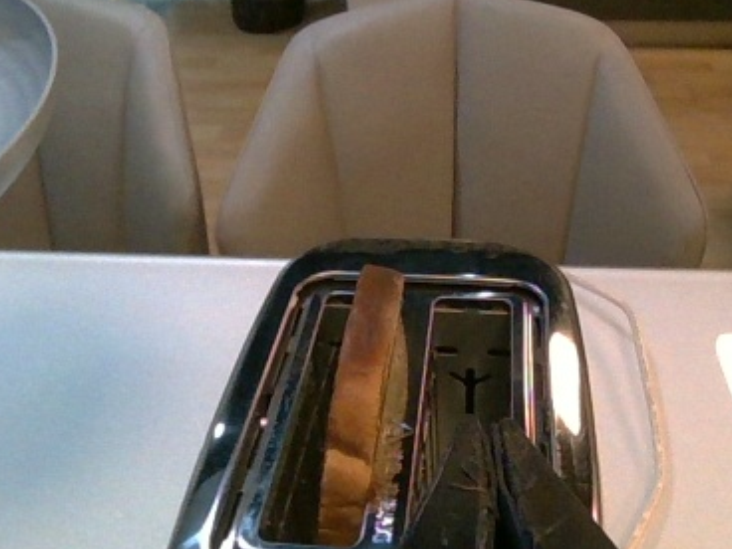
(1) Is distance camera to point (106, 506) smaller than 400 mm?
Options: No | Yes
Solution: No
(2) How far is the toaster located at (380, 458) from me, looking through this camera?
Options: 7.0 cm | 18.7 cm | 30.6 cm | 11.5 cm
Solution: 30.6 cm
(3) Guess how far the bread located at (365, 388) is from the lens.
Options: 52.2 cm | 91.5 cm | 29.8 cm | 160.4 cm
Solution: 29.8 cm
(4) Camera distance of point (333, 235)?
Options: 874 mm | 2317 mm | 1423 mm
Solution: 874 mm
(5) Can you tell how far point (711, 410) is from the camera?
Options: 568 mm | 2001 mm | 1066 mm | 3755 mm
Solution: 568 mm
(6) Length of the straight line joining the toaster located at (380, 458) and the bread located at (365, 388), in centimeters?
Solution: 3.0 cm
